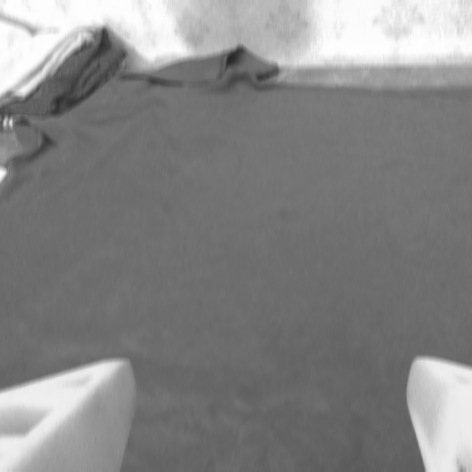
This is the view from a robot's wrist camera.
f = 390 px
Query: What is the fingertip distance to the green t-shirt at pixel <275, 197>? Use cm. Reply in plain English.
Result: Something like 24.5 centimeters.
